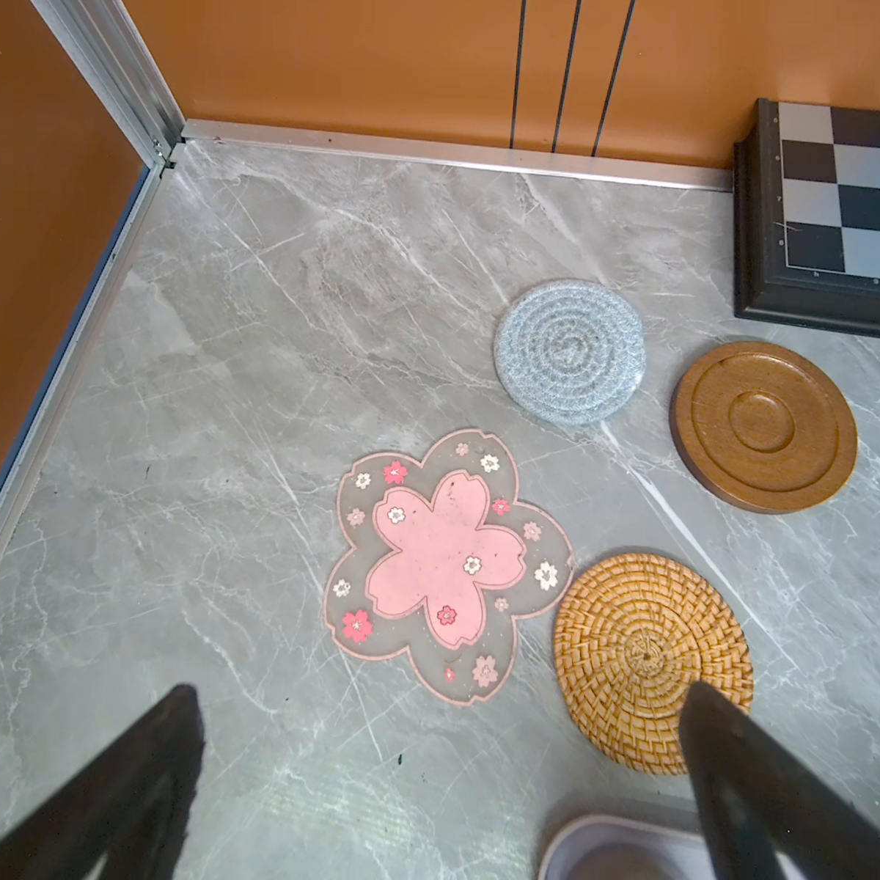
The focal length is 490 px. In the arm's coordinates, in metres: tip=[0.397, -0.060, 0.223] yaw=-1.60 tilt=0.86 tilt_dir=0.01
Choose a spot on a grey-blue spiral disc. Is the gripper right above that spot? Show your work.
Grey-blue spiral disc: pixel (569, 343)
Going straight down, the gripper lands at: (451, 674)
Gap right in the image ≈ 0.086 m
Gap up in the image ≈ 0.199 m
Image right, in the arm's axes = (cos(yaw), sin(yaw)) = (cos(-1.60), sin(-1.60)) = (-0.029, -1.000)
Image up, in the arm's axes = (-sin(yaw), cos(yaw)) = (1.000, -0.029)
Move = gap right × image right + gap up × image up = 0.086 × (-0.029, -1.000) + 0.199 × (1.000, -0.029) = (0.197, -0.092) m
Goal = tip + move = (0.397, -0.060) + (0.197, -0.092) = (0.594, -0.152) m
Distance to move = √(0.197² + (-0.092)²) = 0.217 m
Lined up (within 0.02 m)? 0.217 ≥ 0.02, so no
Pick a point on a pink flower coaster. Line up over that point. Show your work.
Pink flower coaster: pixel (456, 560)
Going straight down, the gripper lands at: (451, 674)
Gap right in the image ≈ 0.004 m
Gap up in the image ≈ 0.060 m
Image right, in the arm's axes = (cos(yaw), sin(yaw)) = (cos(-1.60), sin(-1.60)) = (-0.029, -1.000)
Image up, in the arm's axes = (-sin(yaw), cos(yaw)) = (1.000, -0.029)
Move = gap right × image right + gap up × image up = 0.004 × (-0.029, -1.000) + 0.060 × (1.000, -0.029) = (0.060, -0.006) m
Goal = tip + move = (0.397, -0.060) + (0.060, -0.006) = (0.457, -0.066) m
Distance to move = √(0.060² + (-0.006)²) = 0.060 m
Lined up before the move (within 0.02 m)? 0.060 ≥ 0.02, so no
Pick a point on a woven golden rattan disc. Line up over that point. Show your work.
Woven golden rattan disc: pixel (647, 633)
Going straight down, the gripper lands at: (451, 674)
Gap right in the image ≈ 0.113 m
Gap up in the image ≈ 0.019 m
Image right, in the arm's axes = (cos(yaw), sin(yaw)) = (cos(-1.60), sin(-1.60)) = (-0.029, -1.000)
Image up, in the arm's axes = (-sin(yaw), cos(yaw)) = (1.000, -0.029)
Move = gap right × image right + gap up × image up = 0.113 × (-0.029, -1.000) + 0.019 × (1.000, -0.029) = (0.016, -0.114) m
Goal = tip + move = (0.397, -0.060) + (0.016, -0.114) = (0.413, -0.174) m
Distance to move = √(0.016² + (-0.114)²) = 0.115 m
Lined up before the move (within 0.02 m)? 0.115 ≥ 0.02, so no
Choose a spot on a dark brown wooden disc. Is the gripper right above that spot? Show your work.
Dark brown wooden disc: pixel (760, 413)
Going straight down, the gripper lands at: (451, 674)
Gap right in the image ≈ 0.206 m
Gap up in the image ≈ 0.145 m
Image right, in the arm's axes = (cos(yaw), sin(yaw)) = (cos(-1.60), sin(-1.60)) = (-0.029, -1.000)
Image up, in the arm's axes = (-sin(yaw), cos(yaw)) = (1.000, -0.029)
Move = gap right × image right + gap up × image up = 0.206 × (-0.029, -1.000) + 0.145 × (1.000, -0.029) = (0.139, -0.210) m
Goal = tip + move = (0.397, -0.060) + (0.139, -0.210) = (0.536, -0.270) m
Distance to move = √(0.139² + (-0.210)²) = 0.252 m
Lined up (within 0.02 m)? 0.252 ≥ 0.02, so no
